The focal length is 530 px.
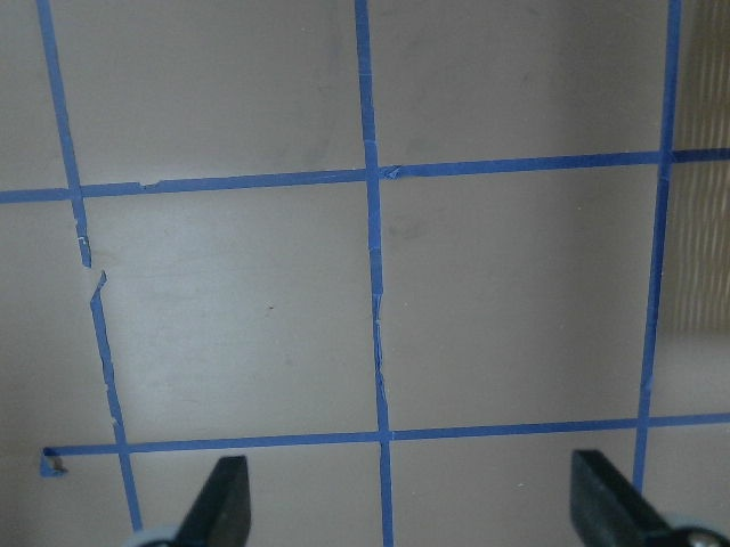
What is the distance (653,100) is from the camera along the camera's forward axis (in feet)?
1.369

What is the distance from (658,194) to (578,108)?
0.323 ft

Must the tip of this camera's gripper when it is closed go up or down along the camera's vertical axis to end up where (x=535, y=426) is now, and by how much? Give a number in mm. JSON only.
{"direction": "down", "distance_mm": 83}

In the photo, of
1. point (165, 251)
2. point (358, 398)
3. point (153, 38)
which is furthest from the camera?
point (358, 398)

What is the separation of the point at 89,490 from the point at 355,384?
279 millimetres

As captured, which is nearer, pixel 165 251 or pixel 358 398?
pixel 165 251

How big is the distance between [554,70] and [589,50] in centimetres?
2.9

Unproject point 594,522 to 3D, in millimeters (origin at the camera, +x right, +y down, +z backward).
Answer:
(56, 61, -130)

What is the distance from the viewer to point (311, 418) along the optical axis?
48.7cm

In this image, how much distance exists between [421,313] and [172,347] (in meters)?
0.222

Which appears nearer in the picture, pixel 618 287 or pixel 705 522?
pixel 618 287

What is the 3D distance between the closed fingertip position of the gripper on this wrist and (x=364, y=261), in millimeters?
298

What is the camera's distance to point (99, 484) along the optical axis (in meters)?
0.506

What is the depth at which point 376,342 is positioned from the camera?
0.469 metres

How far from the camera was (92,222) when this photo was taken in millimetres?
443

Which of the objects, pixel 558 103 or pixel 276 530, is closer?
pixel 558 103

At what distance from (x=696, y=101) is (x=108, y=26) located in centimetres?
46.1

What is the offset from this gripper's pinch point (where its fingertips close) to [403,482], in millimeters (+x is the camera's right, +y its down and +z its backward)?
(22, 141, -343)

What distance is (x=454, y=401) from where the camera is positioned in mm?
482

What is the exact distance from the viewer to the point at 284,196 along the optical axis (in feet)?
1.434

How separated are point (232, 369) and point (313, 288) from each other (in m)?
0.106

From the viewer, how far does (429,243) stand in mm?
446

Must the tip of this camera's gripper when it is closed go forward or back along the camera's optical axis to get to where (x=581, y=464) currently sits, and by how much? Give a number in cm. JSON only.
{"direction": "back", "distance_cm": 2.2}

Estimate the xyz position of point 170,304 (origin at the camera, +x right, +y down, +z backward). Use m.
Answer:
(-0.171, 0.027, -0.461)

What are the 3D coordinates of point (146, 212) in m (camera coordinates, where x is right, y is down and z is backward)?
(-0.183, -0.051, -0.441)

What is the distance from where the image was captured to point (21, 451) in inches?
19.58

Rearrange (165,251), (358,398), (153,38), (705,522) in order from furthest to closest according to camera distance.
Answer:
(705,522) → (358,398) → (165,251) → (153,38)
